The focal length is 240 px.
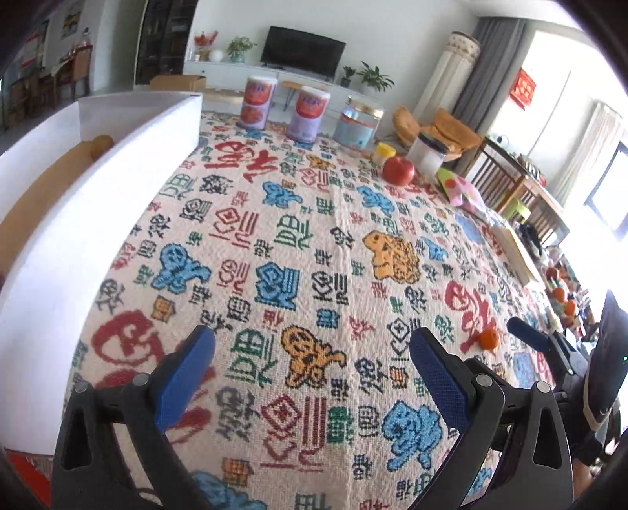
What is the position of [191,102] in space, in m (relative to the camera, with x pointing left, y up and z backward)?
(0.179, 0.236, -0.277)

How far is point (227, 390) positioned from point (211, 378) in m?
0.01

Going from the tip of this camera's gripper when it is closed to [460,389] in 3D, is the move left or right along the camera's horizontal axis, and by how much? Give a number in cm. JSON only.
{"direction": "right", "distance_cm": 5.1}

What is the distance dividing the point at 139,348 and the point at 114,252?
112mm

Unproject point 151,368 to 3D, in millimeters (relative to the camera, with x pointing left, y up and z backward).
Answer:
(128, -88, -150)

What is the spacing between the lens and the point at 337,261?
0.934 ft

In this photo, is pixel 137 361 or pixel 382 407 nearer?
pixel 137 361

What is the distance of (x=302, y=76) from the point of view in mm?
2138

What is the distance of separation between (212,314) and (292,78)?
283.3 centimetres

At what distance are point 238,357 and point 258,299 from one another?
2.37 inches

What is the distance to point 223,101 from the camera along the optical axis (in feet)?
6.55

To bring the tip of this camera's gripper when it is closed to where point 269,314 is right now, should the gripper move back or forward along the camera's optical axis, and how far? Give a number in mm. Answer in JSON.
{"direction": "forward", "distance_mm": 88}

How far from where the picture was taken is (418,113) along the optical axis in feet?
7.36

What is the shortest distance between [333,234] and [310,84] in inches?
106.02

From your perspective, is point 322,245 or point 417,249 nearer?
point 322,245

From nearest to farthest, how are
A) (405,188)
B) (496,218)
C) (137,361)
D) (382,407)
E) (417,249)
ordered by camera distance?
(137,361)
(382,407)
(417,249)
(405,188)
(496,218)

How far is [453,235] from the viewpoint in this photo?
1.420ft

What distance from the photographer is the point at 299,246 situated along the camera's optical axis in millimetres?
286

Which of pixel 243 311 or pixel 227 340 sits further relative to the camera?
pixel 243 311

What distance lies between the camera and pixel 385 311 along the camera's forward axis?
25.8 centimetres

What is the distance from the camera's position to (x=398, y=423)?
0.18 meters

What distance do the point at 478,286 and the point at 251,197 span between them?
1.296 ft

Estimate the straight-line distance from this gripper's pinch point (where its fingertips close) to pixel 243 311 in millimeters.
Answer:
103

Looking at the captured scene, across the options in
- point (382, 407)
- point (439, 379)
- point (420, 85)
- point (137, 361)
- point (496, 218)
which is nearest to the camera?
point (439, 379)

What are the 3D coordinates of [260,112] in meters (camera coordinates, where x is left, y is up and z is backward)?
(0.107, 0.312, -0.440)

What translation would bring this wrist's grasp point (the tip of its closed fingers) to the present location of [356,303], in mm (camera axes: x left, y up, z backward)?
(-50, -12, -124)

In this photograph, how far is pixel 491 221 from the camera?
21.92 inches
